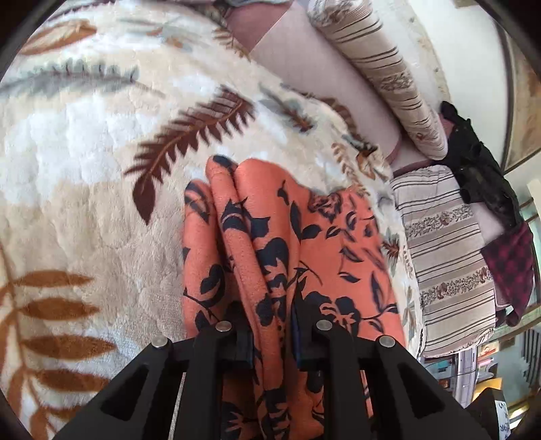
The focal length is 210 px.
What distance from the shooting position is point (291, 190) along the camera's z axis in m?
0.134

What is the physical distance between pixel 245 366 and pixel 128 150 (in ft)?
0.466

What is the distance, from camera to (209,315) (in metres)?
0.094

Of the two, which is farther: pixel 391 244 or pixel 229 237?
pixel 391 244

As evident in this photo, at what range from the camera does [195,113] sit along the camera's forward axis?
162 mm

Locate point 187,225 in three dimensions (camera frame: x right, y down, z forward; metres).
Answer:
(-0.045, -0.004, 0.109)

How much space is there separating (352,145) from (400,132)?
333 millimetres

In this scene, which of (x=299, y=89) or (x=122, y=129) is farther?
(x=299, y=89)

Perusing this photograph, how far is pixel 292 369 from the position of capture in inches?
3.33

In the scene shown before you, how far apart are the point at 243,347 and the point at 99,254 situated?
0.085m

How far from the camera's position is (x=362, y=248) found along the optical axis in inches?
7.11

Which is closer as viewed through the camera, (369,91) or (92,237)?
(92,237)

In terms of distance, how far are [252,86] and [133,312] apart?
1.060ft

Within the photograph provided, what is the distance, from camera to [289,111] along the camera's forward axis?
1.039 feet

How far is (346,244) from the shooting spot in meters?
0.170

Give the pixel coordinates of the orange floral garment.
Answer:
(304,230)

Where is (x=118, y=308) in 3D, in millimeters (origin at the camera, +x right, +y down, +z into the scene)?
(-75, 38, 78)

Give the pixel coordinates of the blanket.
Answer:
(85, 169)

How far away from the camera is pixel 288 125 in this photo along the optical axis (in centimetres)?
28.3
